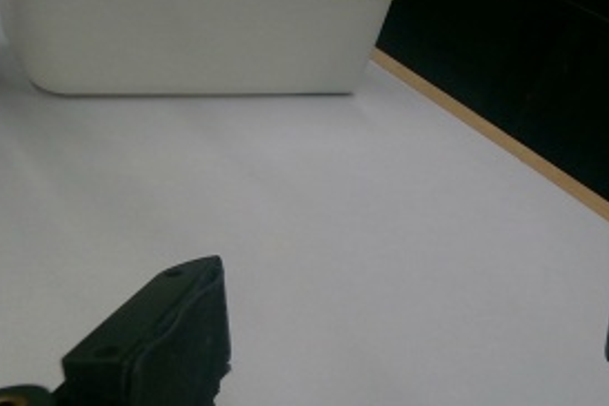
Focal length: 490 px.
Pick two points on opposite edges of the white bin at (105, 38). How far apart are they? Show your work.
Actual span ≈ 25.9 cm
Opposite edges: (10, 39), (374, 39)
Apparent span = 374 - 10 = 364 px
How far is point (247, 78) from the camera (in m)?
0.37
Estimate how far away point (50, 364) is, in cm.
17.4
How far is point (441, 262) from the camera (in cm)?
30.0
